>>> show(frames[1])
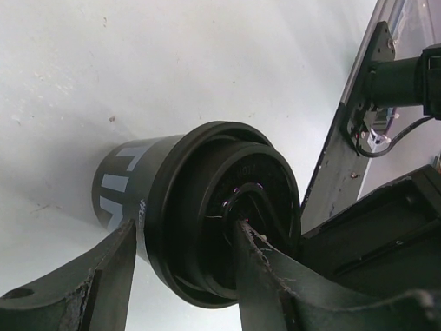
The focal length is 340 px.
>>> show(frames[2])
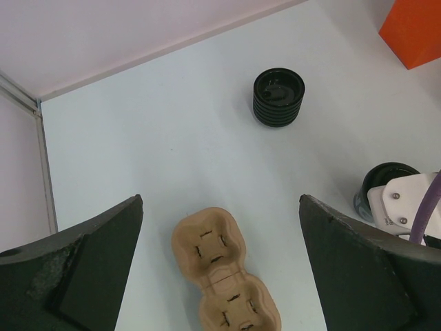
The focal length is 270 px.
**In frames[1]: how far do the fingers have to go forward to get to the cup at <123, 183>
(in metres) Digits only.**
0.027

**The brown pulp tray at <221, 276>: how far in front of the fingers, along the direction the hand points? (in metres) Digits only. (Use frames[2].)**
0.045

